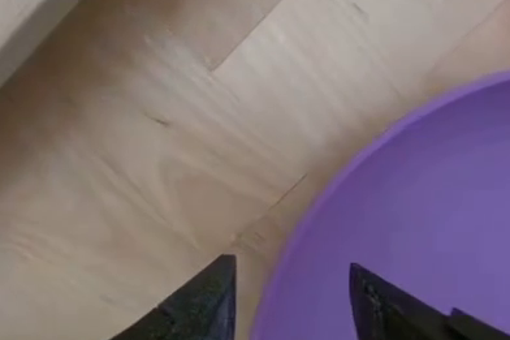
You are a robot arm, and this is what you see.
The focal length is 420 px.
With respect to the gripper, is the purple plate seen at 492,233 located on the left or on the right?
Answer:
Right.
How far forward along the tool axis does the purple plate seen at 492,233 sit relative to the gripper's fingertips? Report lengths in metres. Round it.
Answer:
Still 0.03 metres.
